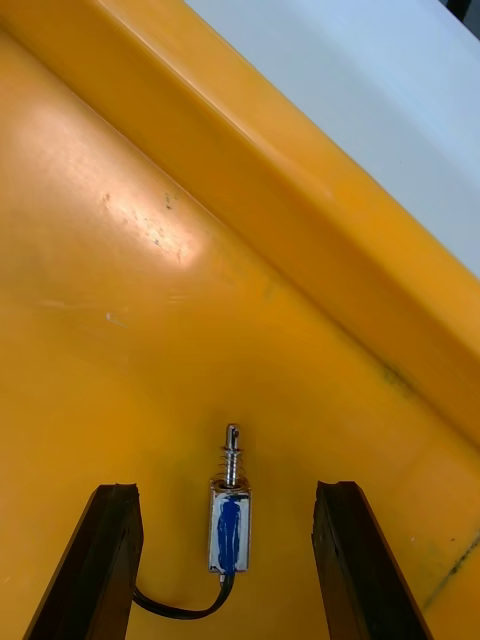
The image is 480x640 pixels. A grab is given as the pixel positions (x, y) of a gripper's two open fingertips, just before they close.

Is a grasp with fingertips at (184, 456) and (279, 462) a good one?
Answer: No

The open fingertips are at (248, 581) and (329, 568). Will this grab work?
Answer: No

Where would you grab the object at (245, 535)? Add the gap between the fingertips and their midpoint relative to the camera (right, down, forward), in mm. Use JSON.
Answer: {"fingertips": [[179, 509], [274, 513]], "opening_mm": 38, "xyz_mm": [-1, 80, 155]}

